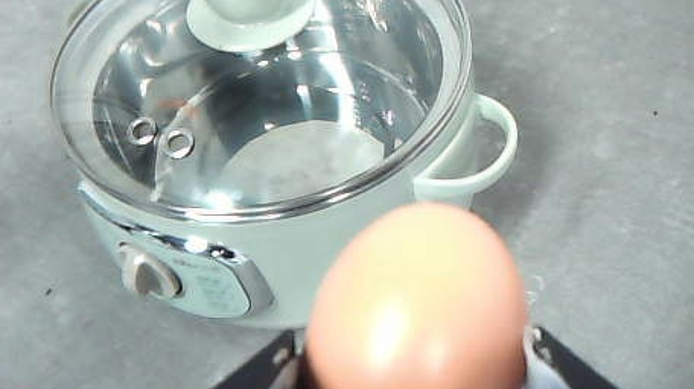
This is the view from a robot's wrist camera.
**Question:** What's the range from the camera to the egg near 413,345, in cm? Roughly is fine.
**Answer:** Approx. 11 centimeters

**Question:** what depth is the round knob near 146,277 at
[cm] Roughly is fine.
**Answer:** Approx. 37 centimeters

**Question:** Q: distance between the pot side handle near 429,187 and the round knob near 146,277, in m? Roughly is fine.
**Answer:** Approx. 0.16 meters

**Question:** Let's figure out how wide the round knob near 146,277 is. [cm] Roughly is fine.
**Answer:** Approx. 3 centimeters

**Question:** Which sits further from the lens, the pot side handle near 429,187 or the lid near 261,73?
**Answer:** The lid

